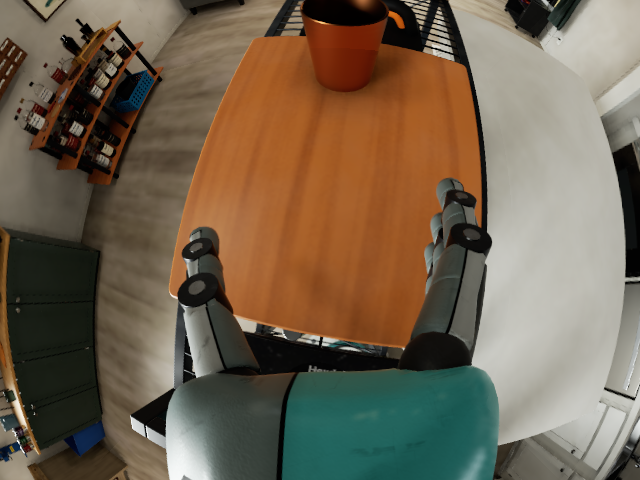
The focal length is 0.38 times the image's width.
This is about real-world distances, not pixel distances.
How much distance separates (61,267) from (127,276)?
52.9cm

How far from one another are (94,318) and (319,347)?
7.225ft

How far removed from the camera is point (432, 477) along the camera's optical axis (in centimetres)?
1.9

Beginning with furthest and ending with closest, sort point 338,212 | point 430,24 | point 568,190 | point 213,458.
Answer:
point 430,24 > point 568,190 > point 338,212 > point 213,458

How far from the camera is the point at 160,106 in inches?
60.04

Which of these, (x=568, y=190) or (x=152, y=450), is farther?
(x=152, y=450)

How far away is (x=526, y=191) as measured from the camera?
1.190 feet

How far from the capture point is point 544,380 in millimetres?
304

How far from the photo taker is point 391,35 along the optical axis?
0.796 ft

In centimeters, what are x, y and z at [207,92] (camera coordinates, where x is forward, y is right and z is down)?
(150.0, -86.0, -112.8)

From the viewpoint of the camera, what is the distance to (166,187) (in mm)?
1406

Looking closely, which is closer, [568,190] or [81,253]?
[568,190]

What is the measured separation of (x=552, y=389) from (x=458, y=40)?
0.726m

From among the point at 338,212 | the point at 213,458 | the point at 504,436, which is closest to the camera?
the point at 213,458

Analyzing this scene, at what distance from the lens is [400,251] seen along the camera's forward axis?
0.188 metres

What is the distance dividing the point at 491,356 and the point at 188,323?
47.0 cm

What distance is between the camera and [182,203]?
138.0 centimetres

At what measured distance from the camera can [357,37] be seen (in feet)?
0.454

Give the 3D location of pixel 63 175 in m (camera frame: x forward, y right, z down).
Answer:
(1.123, -2.036, -0.512)

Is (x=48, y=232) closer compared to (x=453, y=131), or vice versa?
(x=453, y=131)

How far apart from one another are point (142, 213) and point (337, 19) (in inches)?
69.15

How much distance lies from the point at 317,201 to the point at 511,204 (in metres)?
0.401

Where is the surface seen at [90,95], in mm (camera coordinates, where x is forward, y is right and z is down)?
(933, -1579, -994)
